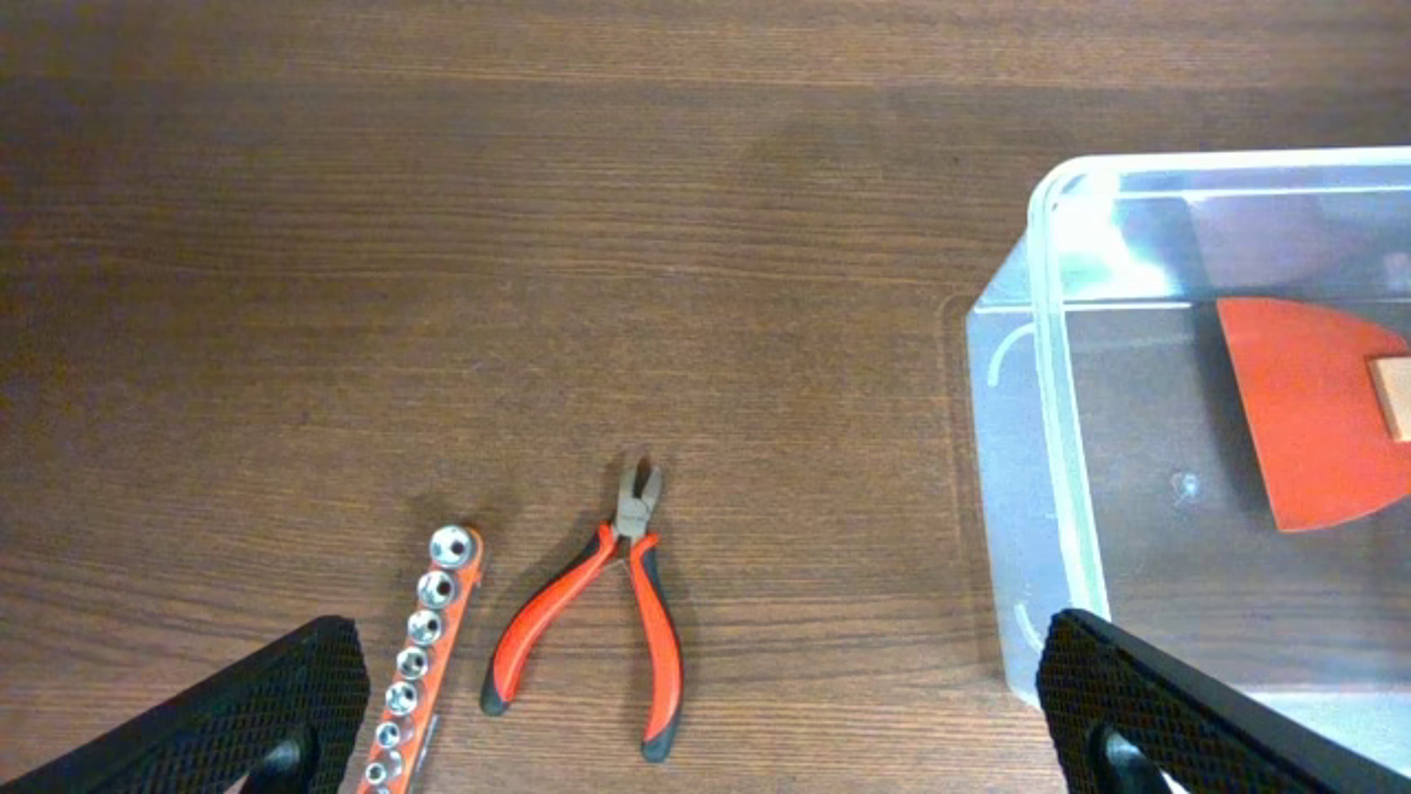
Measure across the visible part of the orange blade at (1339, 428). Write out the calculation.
True span ~ 8.8 cm
Edge pixels: (1306, 304), (1362, 515)
Span in pixels = sqrt((1362 - 1306)**2 + (515 - 304)**2) = 218 px
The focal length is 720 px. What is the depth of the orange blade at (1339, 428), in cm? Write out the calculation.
Distance from the camera = focal length * true span / span in pixels = 720 * 8.8 / 218 = 29.1 cm
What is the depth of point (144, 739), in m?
0.06
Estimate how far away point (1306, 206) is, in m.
0.24
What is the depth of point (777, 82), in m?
0.35
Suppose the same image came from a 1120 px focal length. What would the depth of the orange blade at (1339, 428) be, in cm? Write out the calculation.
Distance from the camera = focal length * true span / span in pixels = 1120 * 8.8 / 218 = 45.2 cm
